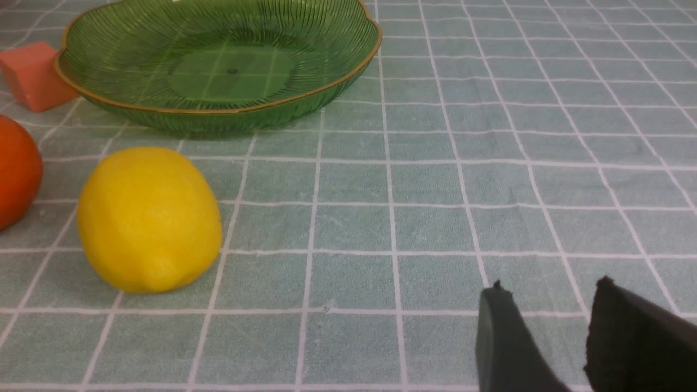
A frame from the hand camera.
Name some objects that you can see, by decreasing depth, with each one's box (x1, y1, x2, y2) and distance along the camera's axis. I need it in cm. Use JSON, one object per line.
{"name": "green glass bowl", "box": [54, 0, 382, 137], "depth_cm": 44.1}
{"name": "red block", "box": [0, 42, 78, 112], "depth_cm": 36.2}
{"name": "yellow lemon", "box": [77, 148, 223, 293], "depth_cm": 23.1}

